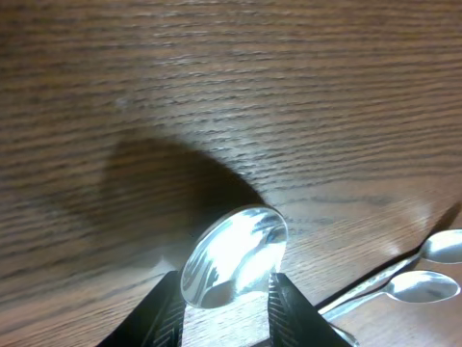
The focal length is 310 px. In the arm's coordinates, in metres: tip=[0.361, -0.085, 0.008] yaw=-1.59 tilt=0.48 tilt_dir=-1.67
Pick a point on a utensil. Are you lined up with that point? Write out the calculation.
Utensil: pixel (416, 287)
Going straight down, the gripper lands at: (214, 276)
Error right in the image ≈ 0.134 m
Error up in the image ≈ -0.071 m
Image right, in the arm's axes = (cos(yaw), sin(yaw)) = (cos(-1.59), sin(-1.59)) = (-0.019, -1.000)
Image up, in the arm's axes = (-sin(yaw), cos(yaw)) = (1.000, -0.019)
Move = error right · image right + error up · image up = 0.134 · (-0.019, -1.000) + (-0.071) · (1.000, -0.019) = (-0.074, -0.133) m
Goal = tip + move = (0.361, -0.085) + (-0.074, -0.133) = (0.287, -0.218) m
Distance to move = √((-0.074)² + (-0.133)²) = 0.152 m
Lined up (within 0.02 m)? 0.152 ≥ 0.02, so no
